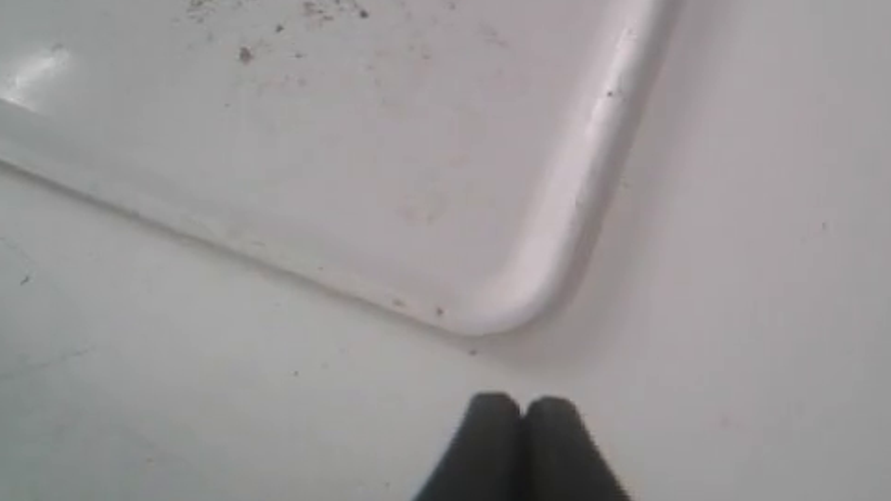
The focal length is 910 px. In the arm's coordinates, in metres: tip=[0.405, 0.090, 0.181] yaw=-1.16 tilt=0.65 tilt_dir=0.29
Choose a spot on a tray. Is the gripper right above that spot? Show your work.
Tray: pixel (342, 52)
Going straight down, the gripper lands at: (452, 489)
Error right in the picture ≈ -0.044 m
Error up in the picture ≈ 0.148 m
Picture right, in the arm's axes = (cos(yaw), sin(yaw)) = (cos(-1.16), sin(-1.16)) = (0.399, -0.917)
Picture up, in the arm's axes = (-sin(yaw), cos(yaw)) = (0.917, 0.399)
Move = error right · picture right + error up · picture up = -0.044 · (0.399, -0.917) + 0.148 · (0.917, 0.399) = (0.118, 0.099) m
Target = tip + move = (0.405, 0.090) + (0.118, 0.099) = (0.523, 0.189) m
Length of the move = √(0.118² + 0.099²) = 0.154 m
Lined up (within 0.02 m)? 0.154 ≥ 0.02, so no
